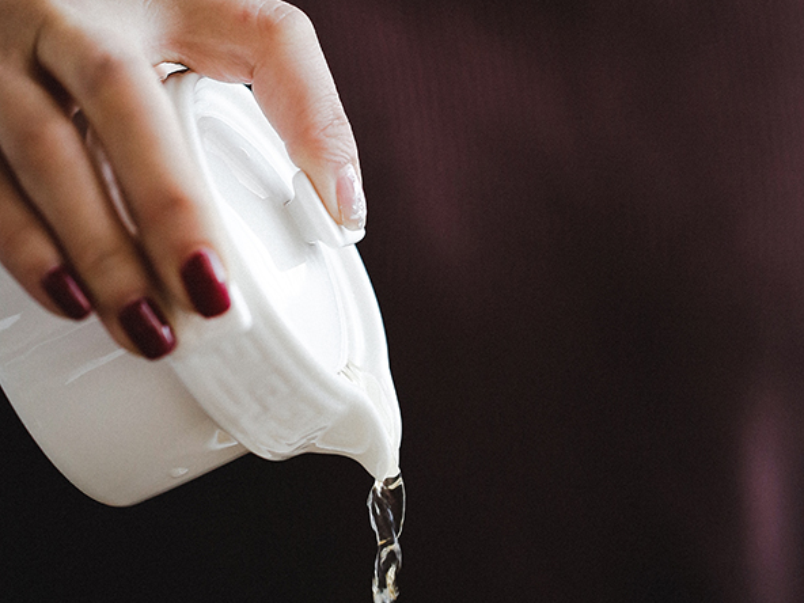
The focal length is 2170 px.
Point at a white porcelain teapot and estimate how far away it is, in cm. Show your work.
Location: (220, 360)
Edge pixels: (23, 421), (359, 262)
Apparent span = sqrt((359 - 23)**2 + (421 - 262)**2) = 372 px
Actual span ~ 9.1 cm
Depth = focal length * actual span / apparent span = 2170 * 9.1 / 372 = 53.1 cm
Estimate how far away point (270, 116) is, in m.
0.560
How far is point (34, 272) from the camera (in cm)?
51.4
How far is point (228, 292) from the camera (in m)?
0.493
